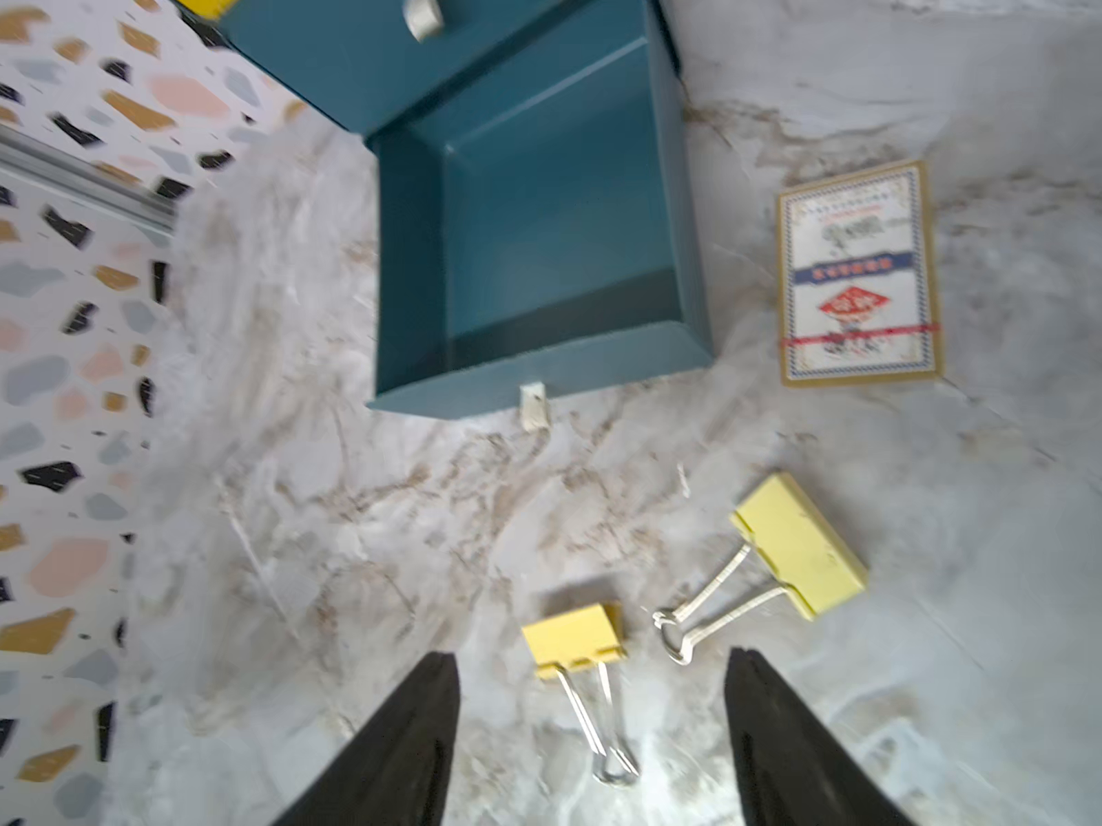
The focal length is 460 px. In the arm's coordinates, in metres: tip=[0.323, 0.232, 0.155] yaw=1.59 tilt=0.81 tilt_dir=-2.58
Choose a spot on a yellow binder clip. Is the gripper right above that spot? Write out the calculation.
Yellow binder clip: at (817, 569)
Going straight down, the gripper lands at: (740, 585)
Gap right in the picture: about 0.035 m
Gap up in the picture: about 0.010 m
Picture right, in the arm's axes = (cos(yaw), sin(yaw)) = (cos(1.59), sin(1.59)) = (-0.019, 1.000)
Picture up, in the arm's axes = (-sin(yaw), cos(yaw)) = (-1.000, -0.019)
Move = gap right * picture right + gap up * picture up = 0.035 * (-0.019, 1.000) + 0.010 * (-1.000, -0.019) = (-0.011, 0.035) m
New position = tip + move = (0.323, 0.232) + (-0.011, 0.035) = (0.312, 0.267) m
Length of the move = sqrt((-0.011)^2 + 0.035^2) = 0.037 m
Lined up (within 0.02 m)? 0.037 >= 0.02, so no
